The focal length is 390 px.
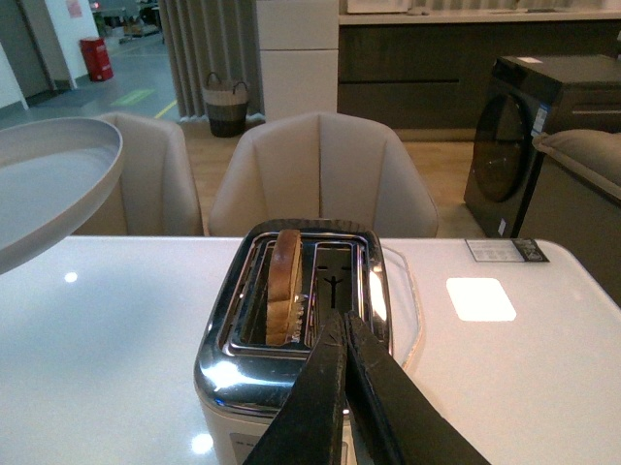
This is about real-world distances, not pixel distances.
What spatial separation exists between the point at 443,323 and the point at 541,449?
7.62 inches

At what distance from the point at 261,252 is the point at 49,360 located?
36.1 cm

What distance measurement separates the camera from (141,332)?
0.56 metres

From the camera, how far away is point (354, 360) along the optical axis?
0.08 meters

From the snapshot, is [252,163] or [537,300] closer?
[537,300]

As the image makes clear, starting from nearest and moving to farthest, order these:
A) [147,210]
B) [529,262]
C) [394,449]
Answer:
[394,449], [529,262], [147,210]

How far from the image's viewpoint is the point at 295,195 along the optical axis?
35.96 inches

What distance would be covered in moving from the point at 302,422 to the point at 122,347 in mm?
563

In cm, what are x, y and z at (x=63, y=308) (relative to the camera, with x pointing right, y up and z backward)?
(-39.2, -11.4, -60.7)

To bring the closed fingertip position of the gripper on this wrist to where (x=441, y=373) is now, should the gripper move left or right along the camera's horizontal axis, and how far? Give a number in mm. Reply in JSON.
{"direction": "right", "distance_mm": 163}

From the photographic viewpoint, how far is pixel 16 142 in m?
0.34

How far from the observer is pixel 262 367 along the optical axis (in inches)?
11.06

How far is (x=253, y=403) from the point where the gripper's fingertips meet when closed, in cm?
19.2

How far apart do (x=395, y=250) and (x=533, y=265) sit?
0.25 metres

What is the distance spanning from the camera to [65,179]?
316mm

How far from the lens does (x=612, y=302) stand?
61.3 centimetres

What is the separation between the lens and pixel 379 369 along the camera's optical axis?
3.01 inches

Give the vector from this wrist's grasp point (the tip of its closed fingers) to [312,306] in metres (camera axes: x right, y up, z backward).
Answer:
(-0.006, -0.045, -0.271)

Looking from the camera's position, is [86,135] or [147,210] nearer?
[86,135]

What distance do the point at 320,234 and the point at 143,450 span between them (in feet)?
1.02

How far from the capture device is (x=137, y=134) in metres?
0.92

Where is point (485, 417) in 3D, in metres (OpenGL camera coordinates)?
(0.207, -0.214, -0.453)

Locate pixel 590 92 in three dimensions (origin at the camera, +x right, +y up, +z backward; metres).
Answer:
(1.068, 0.552, -1.459)

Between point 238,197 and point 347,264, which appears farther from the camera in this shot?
point 238,197

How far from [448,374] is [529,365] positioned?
4.47 inches

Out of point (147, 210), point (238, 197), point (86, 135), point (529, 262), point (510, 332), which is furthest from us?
point (147, 210)

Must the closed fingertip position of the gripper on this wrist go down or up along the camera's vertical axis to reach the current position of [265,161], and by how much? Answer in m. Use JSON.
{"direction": "up", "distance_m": 0.194}
